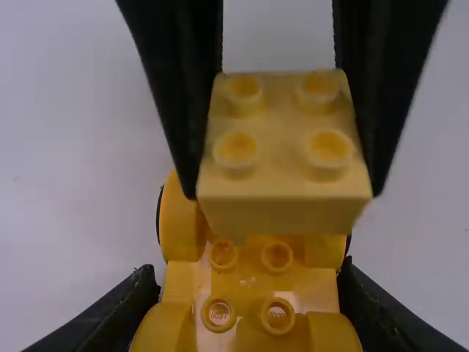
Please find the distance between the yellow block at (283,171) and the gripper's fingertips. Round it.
2 inches
